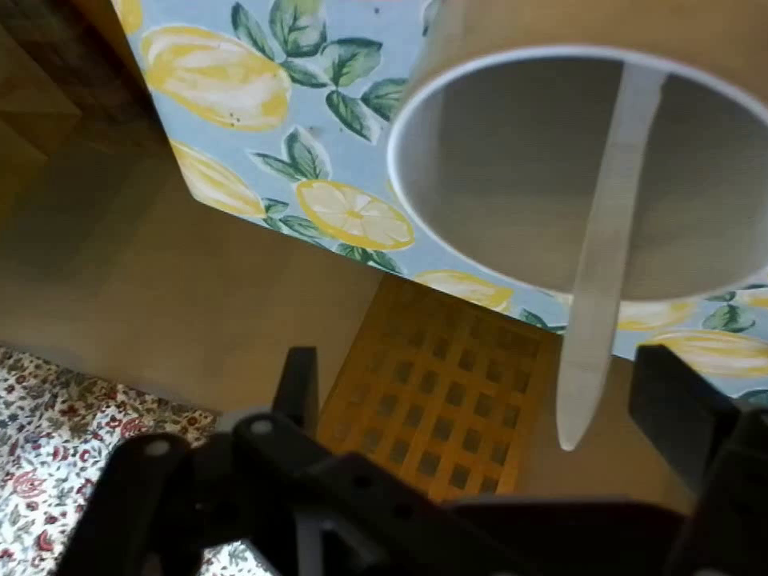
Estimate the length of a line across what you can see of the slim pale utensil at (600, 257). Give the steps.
Real size ≈ 1.1 cm
Edge pixels: (581, 253), (625, 262)
Apparent size = √((625 - 581)² + (262 - 253)²) = 45 px
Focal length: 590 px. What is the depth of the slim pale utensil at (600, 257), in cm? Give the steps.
Depth = focal length · real size / apparent size = 590 · 1.1 / 45 = 14.4 cm
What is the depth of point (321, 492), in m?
0.089
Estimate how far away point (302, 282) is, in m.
1.226
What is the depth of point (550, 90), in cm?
17.0
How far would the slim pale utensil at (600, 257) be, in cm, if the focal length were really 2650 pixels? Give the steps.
Depth = focal length · real size / apparent size = 2650 · 1.1 / 45 = 64.8 cm
